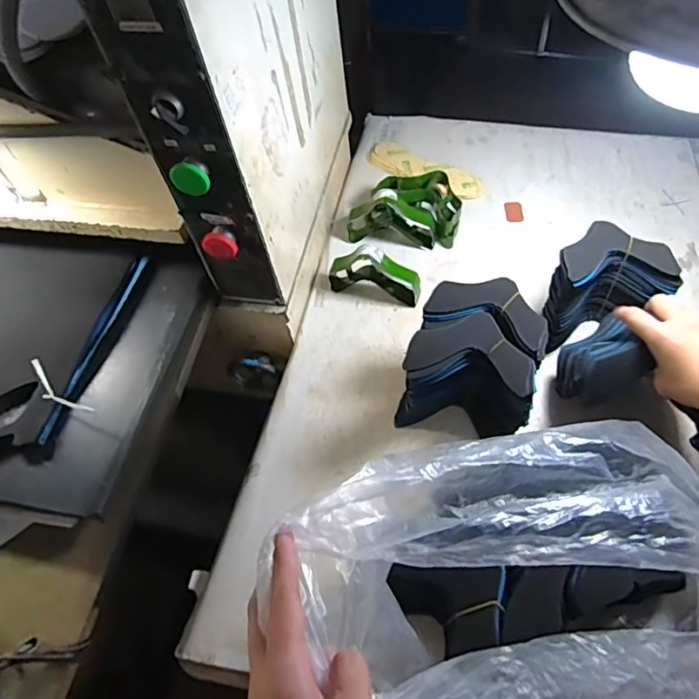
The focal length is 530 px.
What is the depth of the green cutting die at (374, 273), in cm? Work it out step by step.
Endpoints: (329, 268), (421, 286)
Real size ≈ 14.6 cm
Size in pixels = √((421 - 329)² + (286 - 268)²) = 94 px
Depth = focal length × real size / size in pixels = 530 × 14.6 / 94 = 82.3 cm
